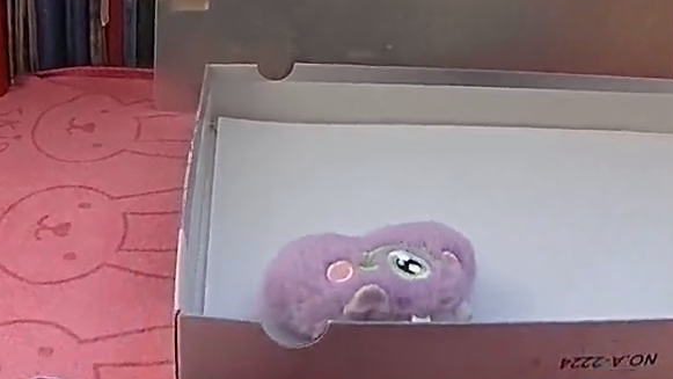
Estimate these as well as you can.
<question>Tapping the shallow silver box located at (543, 362) on its left edge sends it which way, away from the centre or toward the centre of the image?
A. away from the centre
B. toward the centre</question>
<answer>A</answer>
<question>Would a gripper nudging the shallow silver box located at (543, 362) straight to the image's vertical midline push it right or left?
A. left
B. right</question>
<answer>A</answer>
